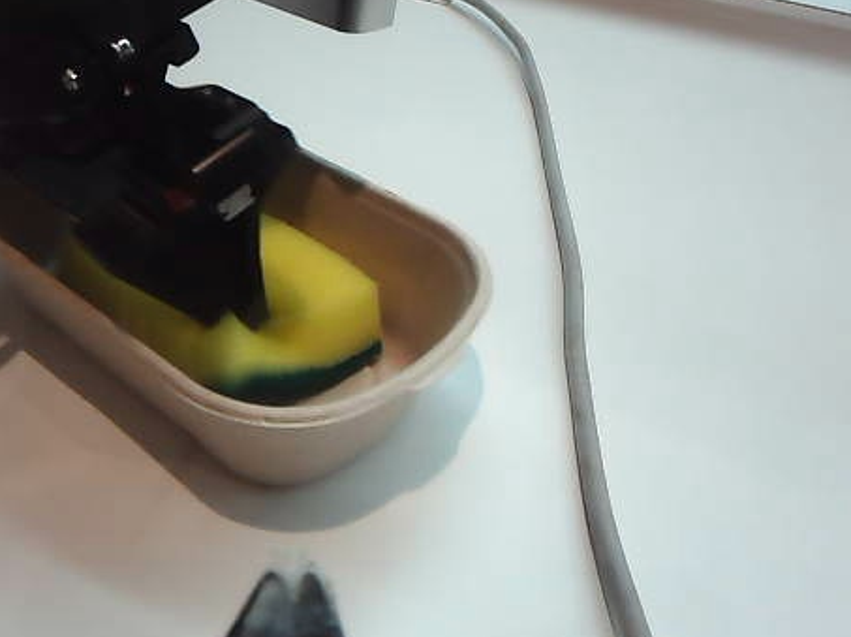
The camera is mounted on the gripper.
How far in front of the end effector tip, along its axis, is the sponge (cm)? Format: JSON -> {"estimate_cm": 15.8}
